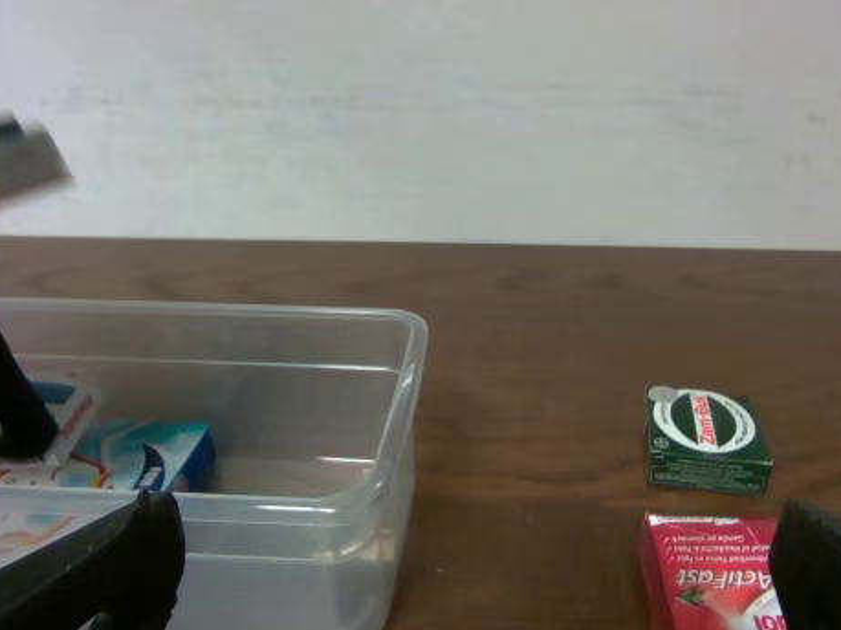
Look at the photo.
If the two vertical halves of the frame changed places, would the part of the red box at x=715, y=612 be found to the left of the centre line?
Yes
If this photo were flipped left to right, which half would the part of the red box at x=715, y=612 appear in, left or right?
Left
